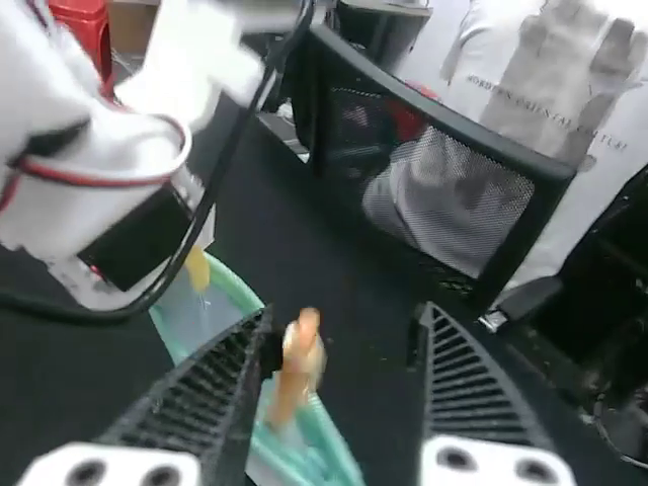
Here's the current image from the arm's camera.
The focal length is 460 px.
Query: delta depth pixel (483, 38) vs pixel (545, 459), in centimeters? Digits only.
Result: 51.3
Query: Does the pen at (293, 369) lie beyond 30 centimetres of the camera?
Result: No.
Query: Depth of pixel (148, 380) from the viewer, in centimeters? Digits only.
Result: 35.8
